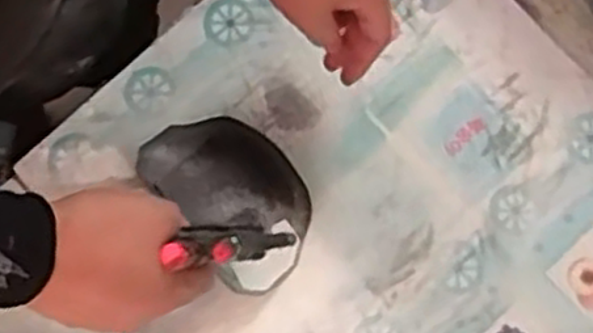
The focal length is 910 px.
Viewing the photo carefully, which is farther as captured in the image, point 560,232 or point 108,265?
point 560,232

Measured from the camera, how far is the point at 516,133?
0.735 metres

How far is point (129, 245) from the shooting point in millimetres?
500

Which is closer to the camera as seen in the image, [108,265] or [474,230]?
[108,265]

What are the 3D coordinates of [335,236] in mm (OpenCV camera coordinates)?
(29, 53, 708)

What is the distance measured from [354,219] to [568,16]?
246 mm

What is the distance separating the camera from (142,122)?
0.705 m

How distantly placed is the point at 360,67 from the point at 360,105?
0.299 ft

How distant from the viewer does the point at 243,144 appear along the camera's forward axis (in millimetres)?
696

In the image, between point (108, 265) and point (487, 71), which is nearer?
point (108, 265)

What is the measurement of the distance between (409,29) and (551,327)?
254mm

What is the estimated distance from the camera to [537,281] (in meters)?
0.724

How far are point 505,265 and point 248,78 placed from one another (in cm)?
24.7

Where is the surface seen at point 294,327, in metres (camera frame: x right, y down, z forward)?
(-0.002, 0.121, 0.702)

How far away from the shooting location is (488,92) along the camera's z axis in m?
0.734

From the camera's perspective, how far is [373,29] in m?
0.608

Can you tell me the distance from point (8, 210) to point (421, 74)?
1.249 ft

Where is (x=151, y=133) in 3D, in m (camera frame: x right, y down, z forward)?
(-0.113, -0.026, 0.704)

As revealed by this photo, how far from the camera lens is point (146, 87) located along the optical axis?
0.710m

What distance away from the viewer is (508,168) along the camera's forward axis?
733 millimetres

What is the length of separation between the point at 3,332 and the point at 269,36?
1.007ft
